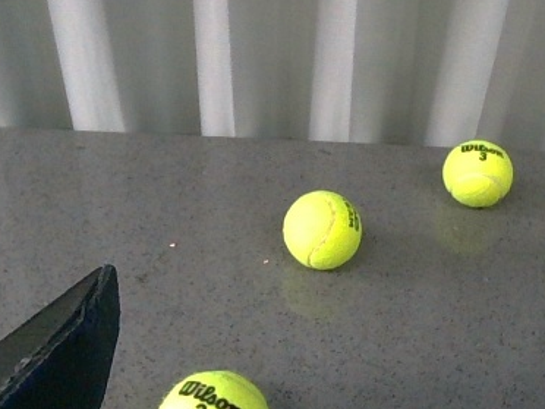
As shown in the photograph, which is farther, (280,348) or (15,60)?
(15,60)

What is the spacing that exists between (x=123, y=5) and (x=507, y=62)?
431mm

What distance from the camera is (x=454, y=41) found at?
2.085ft

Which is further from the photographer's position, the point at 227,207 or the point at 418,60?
the point at 418,60

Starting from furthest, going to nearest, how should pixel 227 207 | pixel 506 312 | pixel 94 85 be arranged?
pixel 94 85 → pixel 227 207 → pixel 506 312

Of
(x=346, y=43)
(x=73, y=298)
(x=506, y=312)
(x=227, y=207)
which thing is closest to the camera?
(x=73, y=298)

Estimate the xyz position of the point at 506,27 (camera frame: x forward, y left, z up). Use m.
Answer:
(0.608, -0.253, 0.191)

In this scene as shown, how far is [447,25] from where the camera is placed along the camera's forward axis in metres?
0.630

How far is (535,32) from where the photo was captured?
62.6 centimetres

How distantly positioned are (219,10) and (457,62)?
0.894ft

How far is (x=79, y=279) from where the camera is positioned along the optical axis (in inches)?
19.50

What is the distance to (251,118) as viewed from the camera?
69.9 cm

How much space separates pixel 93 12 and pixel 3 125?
196 millimetres

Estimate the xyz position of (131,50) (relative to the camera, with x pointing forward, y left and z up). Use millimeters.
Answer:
(661, 160, 175)

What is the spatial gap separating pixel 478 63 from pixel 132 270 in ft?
1.406

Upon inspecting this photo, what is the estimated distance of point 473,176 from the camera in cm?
56.8

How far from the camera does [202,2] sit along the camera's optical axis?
609 mm

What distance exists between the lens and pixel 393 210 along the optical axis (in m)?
0.592

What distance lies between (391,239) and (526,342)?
0.151 m

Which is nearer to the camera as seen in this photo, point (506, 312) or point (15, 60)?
point (506, 312)

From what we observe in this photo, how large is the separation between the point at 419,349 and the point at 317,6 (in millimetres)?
373

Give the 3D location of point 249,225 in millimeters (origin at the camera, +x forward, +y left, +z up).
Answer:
(562, 21, -19)

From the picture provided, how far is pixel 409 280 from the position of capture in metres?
0.504
